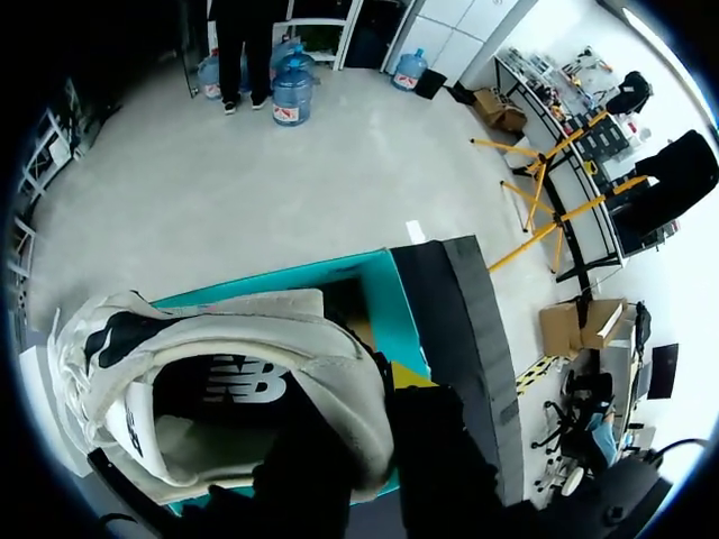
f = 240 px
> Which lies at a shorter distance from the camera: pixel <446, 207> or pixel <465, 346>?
Pixel <465, 346>.
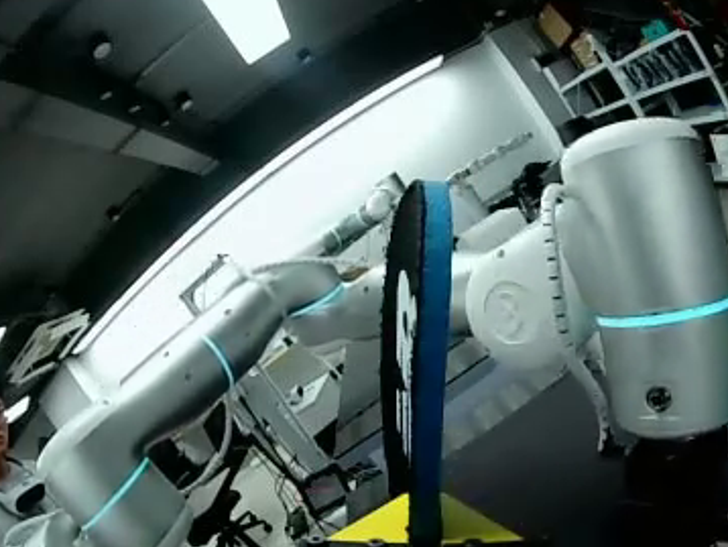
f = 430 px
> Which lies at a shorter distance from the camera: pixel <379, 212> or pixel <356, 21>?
Pixel <379, 212>.
